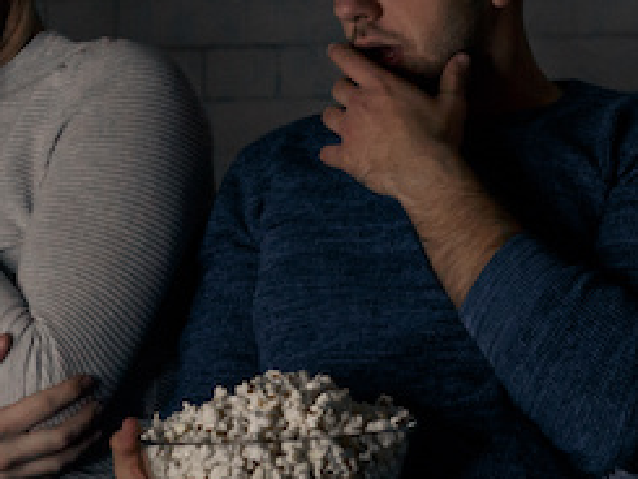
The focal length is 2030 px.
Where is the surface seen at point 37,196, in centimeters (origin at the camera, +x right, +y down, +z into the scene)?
(-30, -5, 216)

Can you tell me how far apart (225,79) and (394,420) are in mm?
2434

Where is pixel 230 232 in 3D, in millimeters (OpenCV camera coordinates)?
(-94, -7, 2164)

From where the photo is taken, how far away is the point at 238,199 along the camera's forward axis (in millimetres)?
2182

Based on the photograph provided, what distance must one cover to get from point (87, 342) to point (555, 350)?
1.60 ft

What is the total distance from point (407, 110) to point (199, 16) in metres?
2.20

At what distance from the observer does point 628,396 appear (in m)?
1.85

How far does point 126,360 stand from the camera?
2.10 m

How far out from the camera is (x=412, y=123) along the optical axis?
201cm

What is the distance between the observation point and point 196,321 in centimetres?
214

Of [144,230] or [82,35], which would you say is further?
[82,35]

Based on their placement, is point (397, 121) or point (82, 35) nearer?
point (397, 121)

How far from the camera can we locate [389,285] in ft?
6.67

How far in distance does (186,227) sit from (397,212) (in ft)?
0.82

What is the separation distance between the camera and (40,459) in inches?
80.4

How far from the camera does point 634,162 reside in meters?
2.06

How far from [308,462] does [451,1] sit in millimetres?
624

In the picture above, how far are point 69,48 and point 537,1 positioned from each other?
1.78 metres

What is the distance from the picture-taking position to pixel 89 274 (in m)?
2.07

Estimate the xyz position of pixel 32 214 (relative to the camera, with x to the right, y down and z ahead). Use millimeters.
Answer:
(-306, -26, 2158)

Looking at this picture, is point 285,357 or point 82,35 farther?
point 82,35
